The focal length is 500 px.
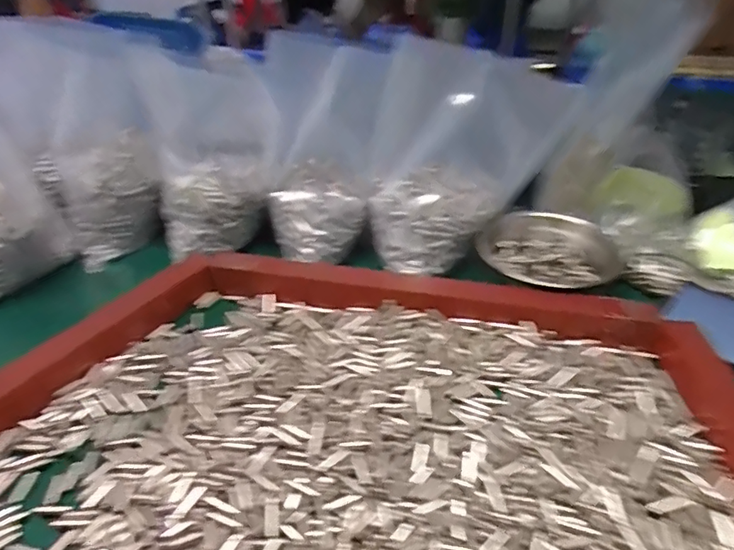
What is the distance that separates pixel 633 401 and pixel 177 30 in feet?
3.283

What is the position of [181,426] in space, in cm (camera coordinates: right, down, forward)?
(-13.5, 11.0, 36.4)

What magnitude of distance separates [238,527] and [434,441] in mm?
138

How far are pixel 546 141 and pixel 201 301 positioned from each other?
36.7 centimetres

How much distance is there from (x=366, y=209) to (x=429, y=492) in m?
0.283

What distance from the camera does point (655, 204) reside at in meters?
0.503

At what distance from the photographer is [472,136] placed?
457mm

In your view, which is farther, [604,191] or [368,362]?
[604,191]

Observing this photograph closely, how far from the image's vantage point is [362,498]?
0.309 metres

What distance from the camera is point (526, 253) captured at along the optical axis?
48.8cm

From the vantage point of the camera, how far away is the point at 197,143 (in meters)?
0.533

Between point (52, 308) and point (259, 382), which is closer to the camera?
point (259, 382)

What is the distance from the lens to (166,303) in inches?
18.28

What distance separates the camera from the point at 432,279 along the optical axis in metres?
0.475

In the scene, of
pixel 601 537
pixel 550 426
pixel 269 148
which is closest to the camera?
pixel 601 537

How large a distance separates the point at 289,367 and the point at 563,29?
2720 millimetres

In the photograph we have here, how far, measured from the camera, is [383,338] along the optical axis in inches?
16.80

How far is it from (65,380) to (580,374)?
1.315ft

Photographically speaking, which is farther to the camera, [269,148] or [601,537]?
[269,148]

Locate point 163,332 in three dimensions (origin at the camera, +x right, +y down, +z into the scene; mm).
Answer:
(-184, 52, 451)

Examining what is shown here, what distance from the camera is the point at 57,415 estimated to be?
14.74 inches

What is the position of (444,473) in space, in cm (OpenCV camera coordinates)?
(5.0, 12.9, 32.4)

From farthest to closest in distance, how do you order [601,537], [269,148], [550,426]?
[269,148]
[550,426]
[601,537]
